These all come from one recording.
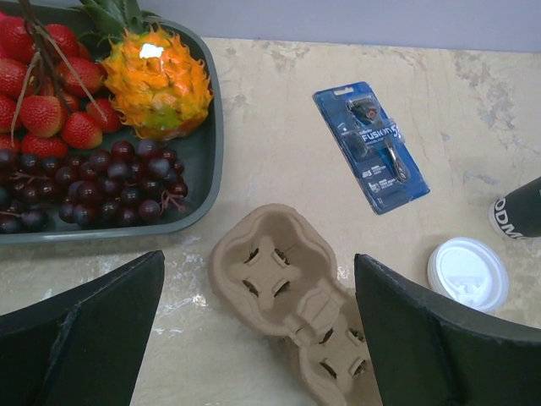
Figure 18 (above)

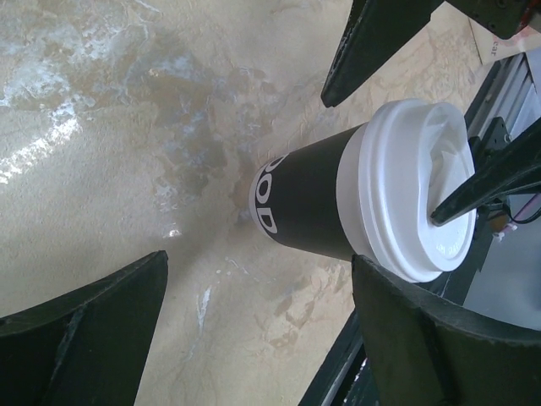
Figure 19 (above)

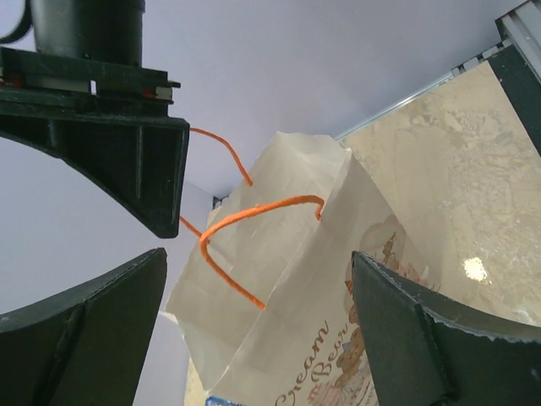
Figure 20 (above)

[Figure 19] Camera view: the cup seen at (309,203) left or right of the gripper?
Right.
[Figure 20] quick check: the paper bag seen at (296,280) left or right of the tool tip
Right.
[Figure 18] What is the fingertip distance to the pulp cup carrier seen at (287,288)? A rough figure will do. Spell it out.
Eight inches.
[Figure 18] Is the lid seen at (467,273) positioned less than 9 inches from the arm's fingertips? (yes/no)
No.
